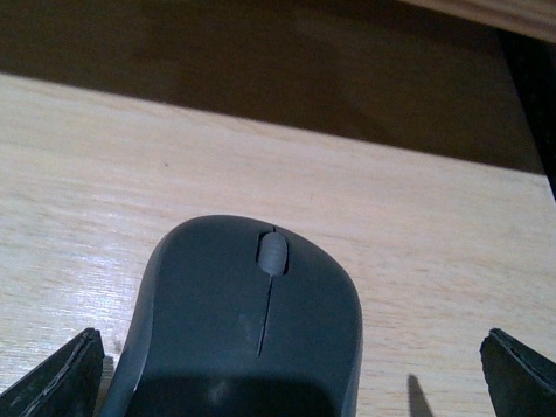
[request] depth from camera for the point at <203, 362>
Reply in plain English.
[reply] Roughly 0.089 m from the viewpoint.
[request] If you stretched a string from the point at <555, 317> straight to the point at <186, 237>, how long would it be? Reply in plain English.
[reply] roughly 0.133 m
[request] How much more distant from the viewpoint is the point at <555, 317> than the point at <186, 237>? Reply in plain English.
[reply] By about 0.053 m.
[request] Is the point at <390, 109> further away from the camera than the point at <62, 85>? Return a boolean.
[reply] True
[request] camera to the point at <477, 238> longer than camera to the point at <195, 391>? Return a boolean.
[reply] True
